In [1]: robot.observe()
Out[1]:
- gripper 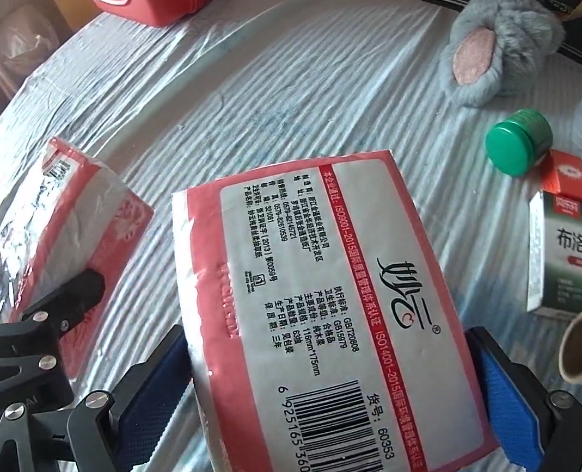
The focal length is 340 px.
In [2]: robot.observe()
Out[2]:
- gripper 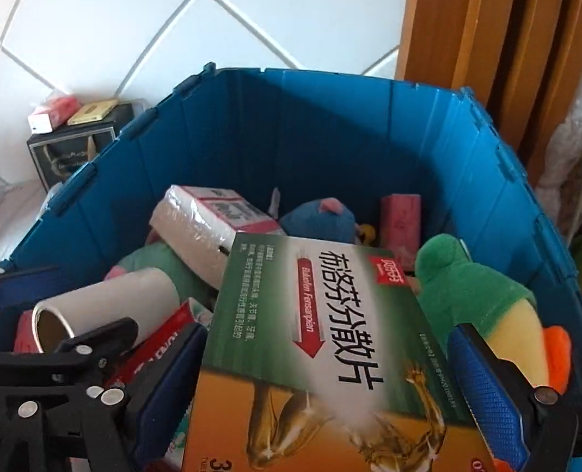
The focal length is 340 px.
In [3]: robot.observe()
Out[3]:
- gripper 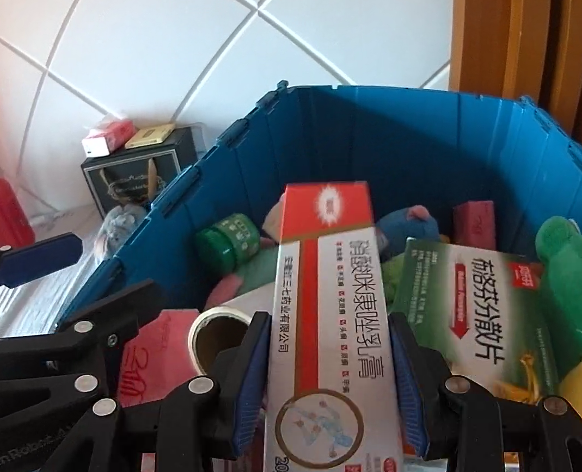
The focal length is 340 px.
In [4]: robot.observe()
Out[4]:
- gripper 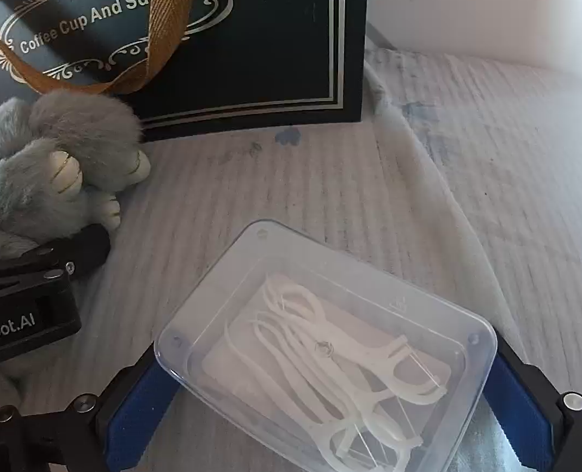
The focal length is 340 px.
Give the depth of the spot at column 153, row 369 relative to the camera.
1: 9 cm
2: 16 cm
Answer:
1
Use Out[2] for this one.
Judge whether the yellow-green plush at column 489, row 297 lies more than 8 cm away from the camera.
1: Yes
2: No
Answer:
1
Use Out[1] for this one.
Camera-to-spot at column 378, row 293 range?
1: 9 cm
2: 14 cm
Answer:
1
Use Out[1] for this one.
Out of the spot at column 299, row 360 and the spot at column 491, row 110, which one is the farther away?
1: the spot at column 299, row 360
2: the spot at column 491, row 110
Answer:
2
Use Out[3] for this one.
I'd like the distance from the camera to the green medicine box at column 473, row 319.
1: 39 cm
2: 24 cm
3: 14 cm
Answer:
3
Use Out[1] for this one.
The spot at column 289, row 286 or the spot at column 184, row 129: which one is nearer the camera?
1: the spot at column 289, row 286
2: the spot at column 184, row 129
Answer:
1
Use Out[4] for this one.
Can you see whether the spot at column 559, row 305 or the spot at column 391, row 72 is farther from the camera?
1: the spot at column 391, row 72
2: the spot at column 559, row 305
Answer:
1
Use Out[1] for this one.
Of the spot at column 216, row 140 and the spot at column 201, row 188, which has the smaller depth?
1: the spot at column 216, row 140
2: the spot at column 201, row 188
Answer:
2
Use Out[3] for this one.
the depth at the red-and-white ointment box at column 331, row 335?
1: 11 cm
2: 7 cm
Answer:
1
